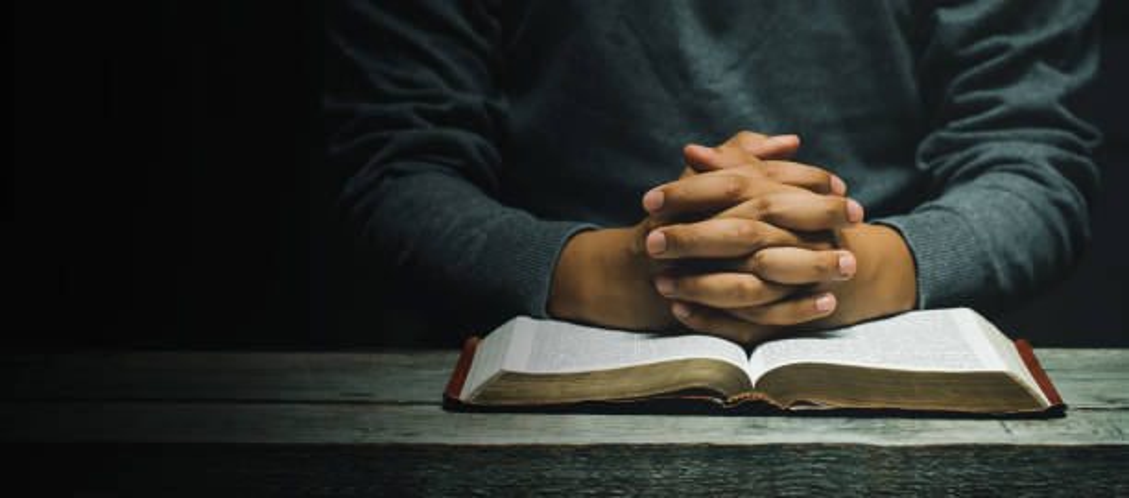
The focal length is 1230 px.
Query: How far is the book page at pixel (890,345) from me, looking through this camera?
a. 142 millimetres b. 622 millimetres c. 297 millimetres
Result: b
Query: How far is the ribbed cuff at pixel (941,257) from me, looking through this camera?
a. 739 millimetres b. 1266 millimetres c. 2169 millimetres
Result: a
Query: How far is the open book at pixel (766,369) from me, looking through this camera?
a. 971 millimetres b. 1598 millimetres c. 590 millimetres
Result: c
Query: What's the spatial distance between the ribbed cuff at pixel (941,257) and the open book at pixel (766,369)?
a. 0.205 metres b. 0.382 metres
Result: a
